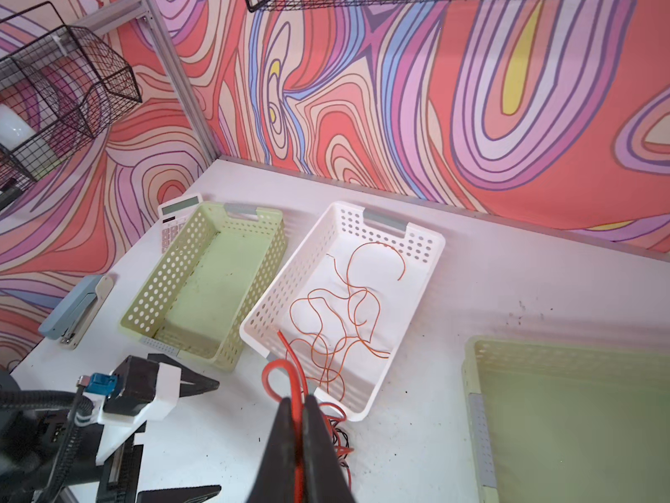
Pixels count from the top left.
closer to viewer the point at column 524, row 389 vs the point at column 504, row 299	The point at column 524, row 389.
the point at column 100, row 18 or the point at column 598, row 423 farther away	The point at column 100, row 18.
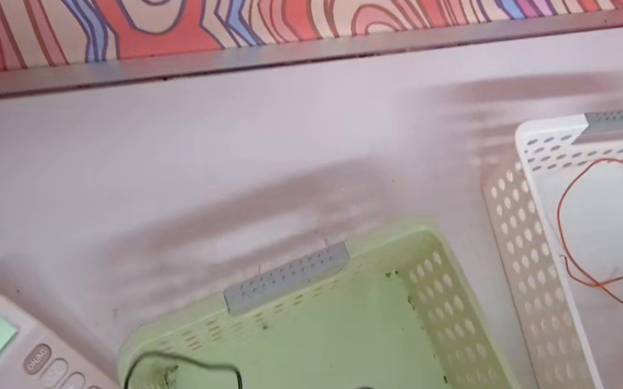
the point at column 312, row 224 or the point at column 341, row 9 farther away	The point at column 341, row 9.
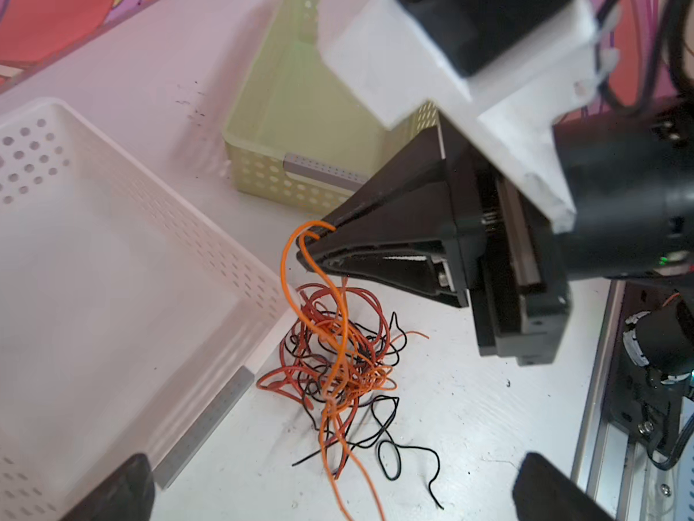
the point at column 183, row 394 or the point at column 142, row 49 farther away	The point at column 142, row 49.
